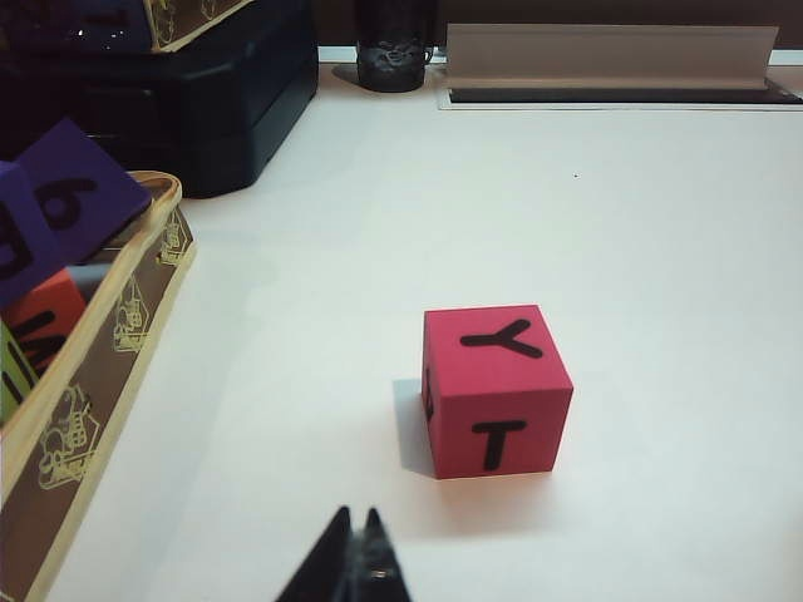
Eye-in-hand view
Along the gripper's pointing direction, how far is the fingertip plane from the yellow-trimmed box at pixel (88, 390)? 4.9 in
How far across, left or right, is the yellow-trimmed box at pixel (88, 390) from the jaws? left: 5.0 in
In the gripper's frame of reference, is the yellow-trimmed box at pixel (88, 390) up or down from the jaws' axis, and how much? down: 2.7 in
